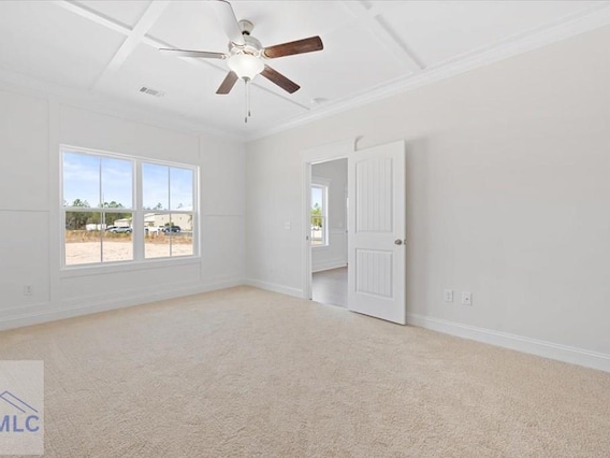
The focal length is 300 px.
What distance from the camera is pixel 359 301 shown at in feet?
12.9

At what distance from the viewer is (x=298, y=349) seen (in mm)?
2800

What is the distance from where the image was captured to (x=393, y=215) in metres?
3.57

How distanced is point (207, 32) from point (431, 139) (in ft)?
8.12

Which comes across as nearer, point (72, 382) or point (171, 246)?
point (72, 382)

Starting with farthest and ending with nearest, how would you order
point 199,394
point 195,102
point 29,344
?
point 195,102 > point 29,344 > point 199,394

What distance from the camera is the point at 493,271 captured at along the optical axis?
9.90ft

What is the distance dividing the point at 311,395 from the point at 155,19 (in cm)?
307

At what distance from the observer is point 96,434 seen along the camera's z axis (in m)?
1.61

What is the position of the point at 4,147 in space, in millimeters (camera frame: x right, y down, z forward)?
(-3309, -891, 3145)

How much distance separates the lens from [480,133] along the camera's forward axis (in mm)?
3076

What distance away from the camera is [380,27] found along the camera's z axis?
254 cm

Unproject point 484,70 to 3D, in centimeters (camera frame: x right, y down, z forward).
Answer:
(174, -154, 303)

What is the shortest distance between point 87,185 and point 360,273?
3.81 m

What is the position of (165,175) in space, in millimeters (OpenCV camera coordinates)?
(-2231, -847, 4698)

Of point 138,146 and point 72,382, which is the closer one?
point 72,382

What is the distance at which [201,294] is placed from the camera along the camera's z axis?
490cm

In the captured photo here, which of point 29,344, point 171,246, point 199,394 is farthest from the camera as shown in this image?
point 171,246

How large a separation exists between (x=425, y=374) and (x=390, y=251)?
1508mm

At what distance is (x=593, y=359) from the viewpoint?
8.35 feet

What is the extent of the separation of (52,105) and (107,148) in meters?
0.72

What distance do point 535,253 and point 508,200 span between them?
20.5 inches

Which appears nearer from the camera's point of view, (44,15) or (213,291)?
(44,15)
